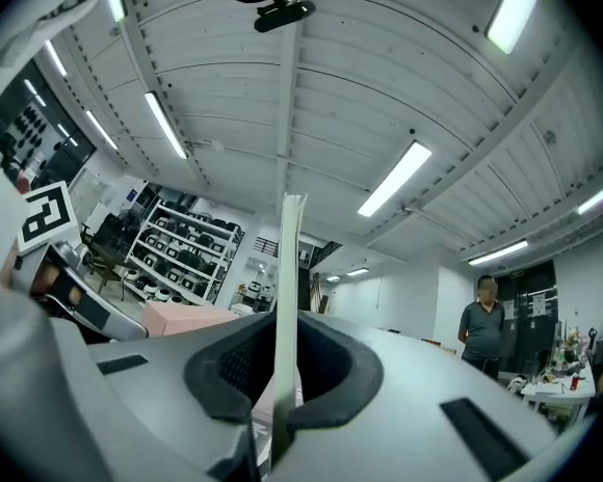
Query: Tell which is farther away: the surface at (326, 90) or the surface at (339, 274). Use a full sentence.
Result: Between the surface at (326, 90) and the surface at (339, 274), the one lying at greater depth is the surface at (339, 274).
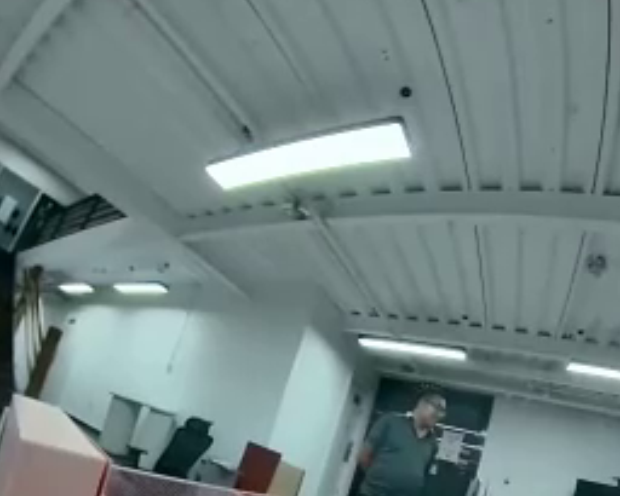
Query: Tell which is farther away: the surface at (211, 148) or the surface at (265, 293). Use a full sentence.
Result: Between the surface at (211, 148) and the surface at (265, 293), the one lying at greater depth is the surface at (265, 293).
